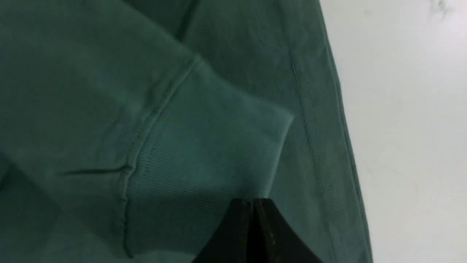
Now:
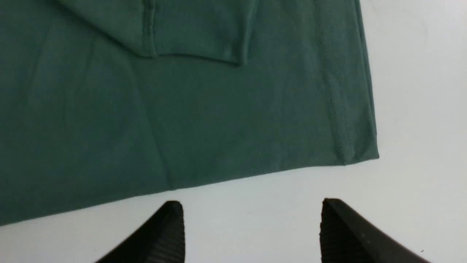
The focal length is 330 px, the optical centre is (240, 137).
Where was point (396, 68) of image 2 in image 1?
[390, 219]
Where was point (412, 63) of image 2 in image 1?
[405, 215]
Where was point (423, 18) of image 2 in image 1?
[414, 179]
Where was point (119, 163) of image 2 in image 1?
out of view
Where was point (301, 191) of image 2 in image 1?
out of view
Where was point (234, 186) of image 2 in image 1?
out of view
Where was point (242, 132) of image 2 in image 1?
out of view
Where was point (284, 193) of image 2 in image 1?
out of view
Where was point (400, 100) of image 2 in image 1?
[394, 246]
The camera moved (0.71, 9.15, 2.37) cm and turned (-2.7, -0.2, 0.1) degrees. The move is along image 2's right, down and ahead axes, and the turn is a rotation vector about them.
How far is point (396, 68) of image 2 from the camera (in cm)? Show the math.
Same point in image 1: (390, 219)
Lens distortion: small
Without the rotation = (390, 219) rotated by (2.7, 0.2, -0.1) degrees = (390, 203)
Shift in y = 203 - 68 = 135 px
Pixels from centre = 203 - 137 = 66 px
Depth = (focal length * move down - pixels from centre * move ahead) / shift = (330 * 9.15 - 66 * 2.37) / 135 = (3019.5 - 156.42) / 135 = 2863.08 / 135 = 21.2 cm
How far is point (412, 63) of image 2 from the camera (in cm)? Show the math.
Same point in image 1: (405, 215)
Lens distortion: small
Without the rotation = (405, 215) rotated by (2.7, 0.2, -0.1) degrees = (405, 199)
Shift in y = 199 - 63 = 136 px
Pixels from centre = 199 - 137 = 62 px
Depth = (focal length * move down - pixels from centre * move ahead) / shift = (330 * 9.15 - 62 * 2.37) / 136 = (3019.5 - 146.94) / 136 = 2872.56 / 136 = 21.1 cm
